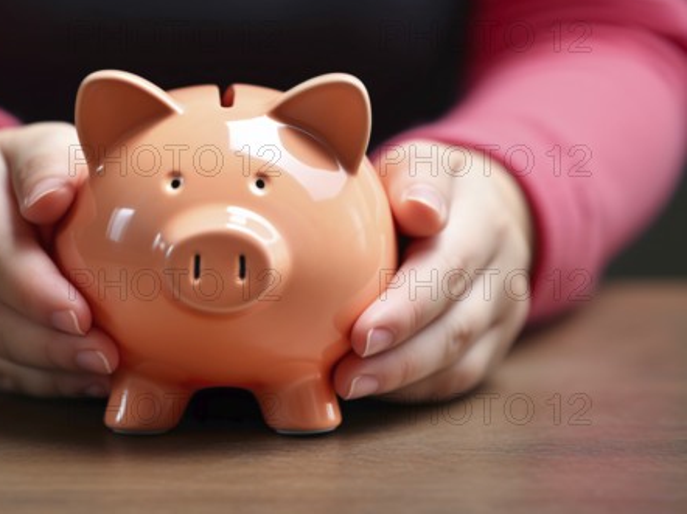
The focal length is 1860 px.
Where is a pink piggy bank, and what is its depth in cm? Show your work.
Position in the image: (227, 241)
Opposite edges: (212, 86), (277, 430)
Span in the image = sqrt((277 - 212)^2 + (430 - 86)^2) = 350 px
True span ≈ 12.0 cm
Distance = focal length * true span / span in the image = 1860 * 12.0 / 350 = 63.8 cm
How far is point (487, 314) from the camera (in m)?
0.689
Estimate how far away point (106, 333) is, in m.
0.650
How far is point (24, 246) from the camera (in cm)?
66.3
